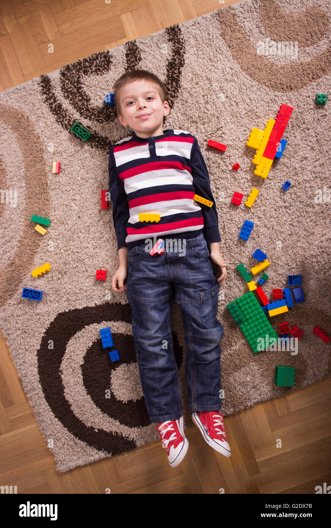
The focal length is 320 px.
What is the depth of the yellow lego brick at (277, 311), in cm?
118.2
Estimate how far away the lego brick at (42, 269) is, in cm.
120.2
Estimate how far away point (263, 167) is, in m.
1.188
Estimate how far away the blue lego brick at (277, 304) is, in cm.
118.2
